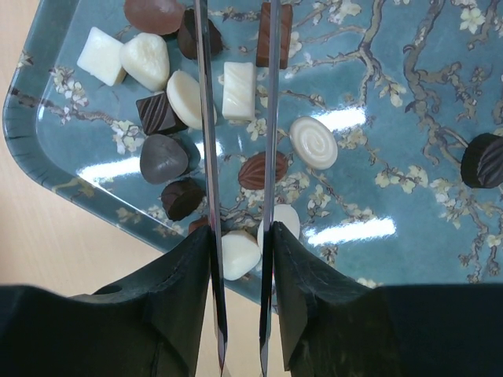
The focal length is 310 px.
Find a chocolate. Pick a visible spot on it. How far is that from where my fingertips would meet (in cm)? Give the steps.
Where the fingertips would meet: at (242, 230), depth: about 14.9 cm
Chocolate: at (182, 195), depth: about 19.9 cm
Ahead = object depth - fingertip depth = 19.9 - 14.9 = 5.0 cm
Right of the fingertips: about -4.0 cm
Down from the fingertips: about -1.6 cm
Total distance = sqrt(ahead^2 + right^2 + down^2) = sqrt(5.0^2 + (-4.0)^2 + (-1.6)^2) = 6.6 cm
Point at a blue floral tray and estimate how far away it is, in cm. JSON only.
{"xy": [401, 76], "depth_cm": 19.9}
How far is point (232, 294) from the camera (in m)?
0.24
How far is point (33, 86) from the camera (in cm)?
21.2
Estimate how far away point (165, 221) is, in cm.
22.9
